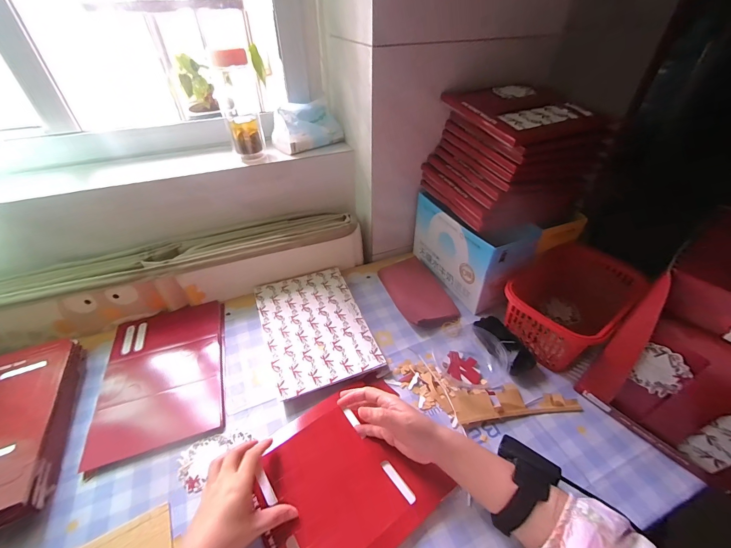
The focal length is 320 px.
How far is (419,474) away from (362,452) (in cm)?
7.8

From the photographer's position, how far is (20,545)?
1.218 feet

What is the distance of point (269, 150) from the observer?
0.671m

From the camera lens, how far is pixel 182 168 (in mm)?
622

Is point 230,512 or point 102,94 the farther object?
point 102,94

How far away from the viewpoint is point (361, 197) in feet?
2.343

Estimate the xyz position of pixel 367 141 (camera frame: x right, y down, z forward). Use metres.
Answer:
(0.003, -0.245, 0.601)

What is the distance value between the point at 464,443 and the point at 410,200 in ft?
1.532

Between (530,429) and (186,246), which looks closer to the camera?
(530,429)

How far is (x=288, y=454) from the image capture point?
1.410 feet

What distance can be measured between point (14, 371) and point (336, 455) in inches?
19.77

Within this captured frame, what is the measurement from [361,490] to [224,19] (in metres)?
1.055

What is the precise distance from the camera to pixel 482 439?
1.479 feet

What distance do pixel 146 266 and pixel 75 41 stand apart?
47.4 cm

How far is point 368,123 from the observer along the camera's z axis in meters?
0.572

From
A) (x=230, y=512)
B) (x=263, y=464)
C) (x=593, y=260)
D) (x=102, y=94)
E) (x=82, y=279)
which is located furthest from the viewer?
(x=102, y=94)

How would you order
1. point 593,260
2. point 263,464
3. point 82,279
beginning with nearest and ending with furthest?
point 263,464 < point 82,279 < point 593,260

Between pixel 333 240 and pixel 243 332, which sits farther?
pixel 333 240

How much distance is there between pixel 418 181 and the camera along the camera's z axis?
0.677 metres

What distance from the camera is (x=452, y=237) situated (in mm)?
607

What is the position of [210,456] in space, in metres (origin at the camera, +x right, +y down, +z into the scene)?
(-0.208, 0.246, 0.438)

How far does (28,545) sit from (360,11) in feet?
2.677

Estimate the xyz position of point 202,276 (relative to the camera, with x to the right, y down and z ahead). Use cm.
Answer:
(-30.8, 0.4, 61.4)
